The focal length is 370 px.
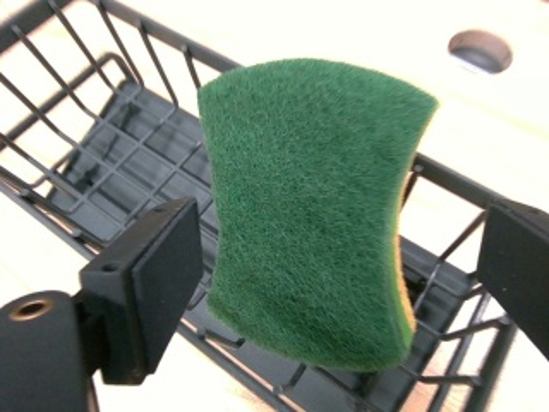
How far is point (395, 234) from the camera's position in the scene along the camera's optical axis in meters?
0.110

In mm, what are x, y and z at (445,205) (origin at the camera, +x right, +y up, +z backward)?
(107, 0, -225)

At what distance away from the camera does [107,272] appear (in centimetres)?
6.5

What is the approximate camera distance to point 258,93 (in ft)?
0.381

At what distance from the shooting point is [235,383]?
19.3cm

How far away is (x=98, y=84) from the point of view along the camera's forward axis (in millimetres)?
293

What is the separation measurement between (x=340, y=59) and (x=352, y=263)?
21.8 centimetres

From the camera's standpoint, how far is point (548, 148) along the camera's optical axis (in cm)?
23.5

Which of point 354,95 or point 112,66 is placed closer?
point 354,95

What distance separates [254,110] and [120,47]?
0.126m

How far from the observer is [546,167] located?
22.9 centimetres

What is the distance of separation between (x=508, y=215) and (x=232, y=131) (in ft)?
0.274

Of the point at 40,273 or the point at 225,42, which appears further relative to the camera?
the point at 225,42

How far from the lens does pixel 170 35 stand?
0.550 ft

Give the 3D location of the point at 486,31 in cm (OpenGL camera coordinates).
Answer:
(17.2, 14.2, -28.6)

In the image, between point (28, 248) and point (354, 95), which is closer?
point (354, 95)

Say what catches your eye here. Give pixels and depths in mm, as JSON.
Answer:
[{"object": "rack", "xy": [76, 84], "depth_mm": 213}, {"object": "green scouring sponge", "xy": [311, 206], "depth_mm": 116}]

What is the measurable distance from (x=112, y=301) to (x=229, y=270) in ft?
0.228
